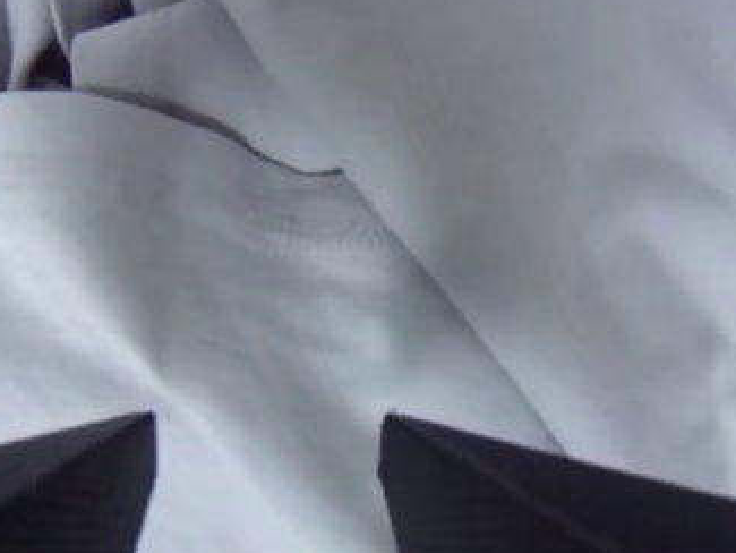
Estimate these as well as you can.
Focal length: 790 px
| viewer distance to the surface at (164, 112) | 15.7 cm |
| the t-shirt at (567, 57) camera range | 17.0 cm |
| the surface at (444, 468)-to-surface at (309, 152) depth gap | 7.5 cm |
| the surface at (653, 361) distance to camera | 17.1 cm |
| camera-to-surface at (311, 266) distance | 16.2 cm |
